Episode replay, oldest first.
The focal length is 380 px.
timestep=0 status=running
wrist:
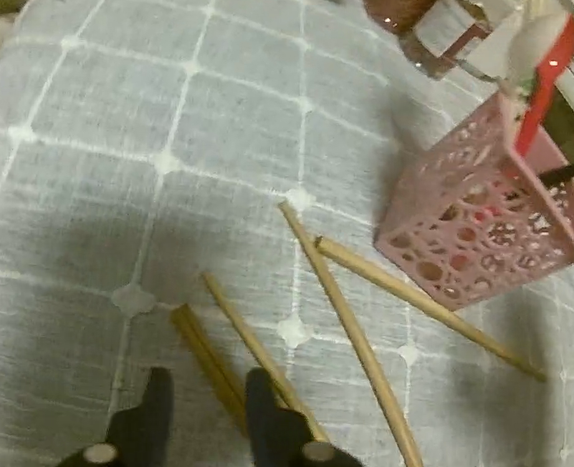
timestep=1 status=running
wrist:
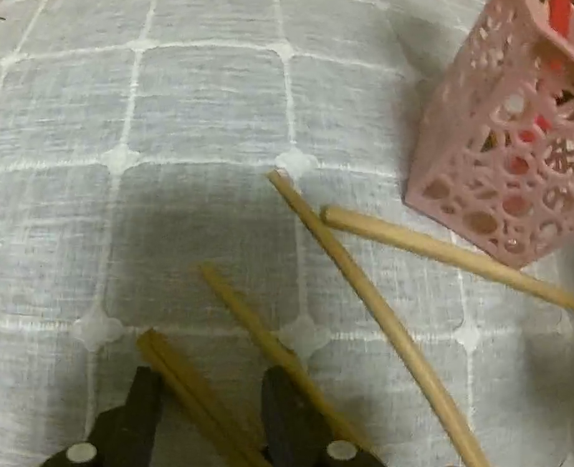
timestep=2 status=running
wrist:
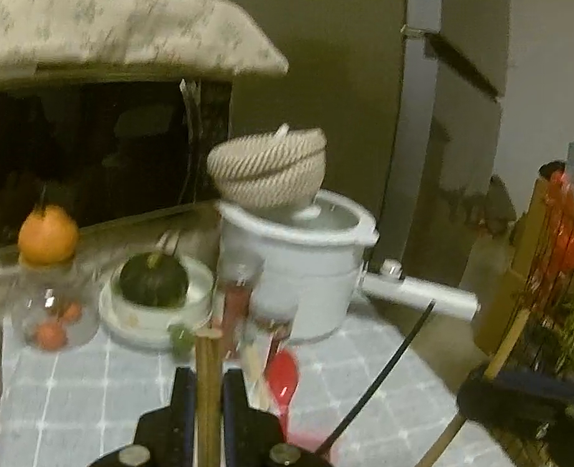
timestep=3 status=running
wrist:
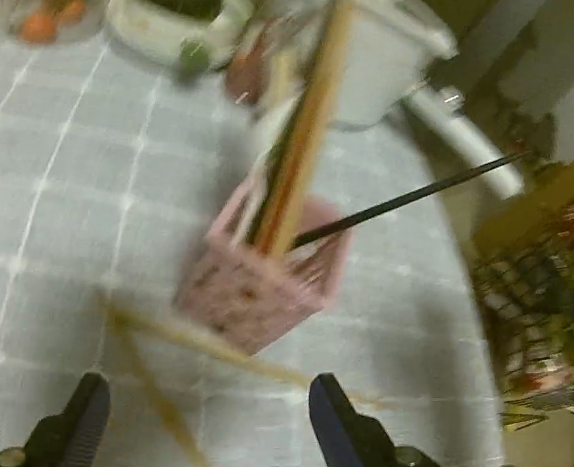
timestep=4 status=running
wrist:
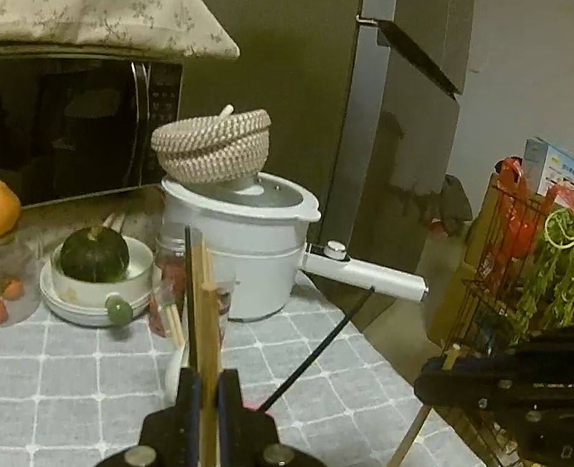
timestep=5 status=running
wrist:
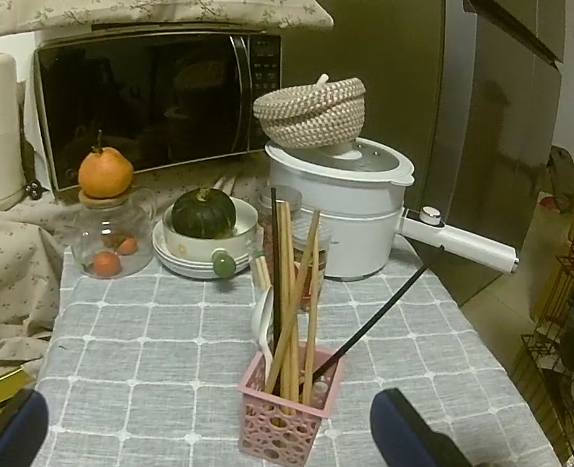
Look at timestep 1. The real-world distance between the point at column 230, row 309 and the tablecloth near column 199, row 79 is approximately 11 cm.
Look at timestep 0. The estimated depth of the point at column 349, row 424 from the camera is 16 cm.
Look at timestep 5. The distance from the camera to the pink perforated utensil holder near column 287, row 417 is 28 cm.
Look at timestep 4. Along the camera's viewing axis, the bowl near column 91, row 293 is 42 cm out.
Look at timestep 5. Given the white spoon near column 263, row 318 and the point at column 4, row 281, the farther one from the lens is the point at column 4, row 281.
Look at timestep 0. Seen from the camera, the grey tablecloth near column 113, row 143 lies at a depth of 16 cm.
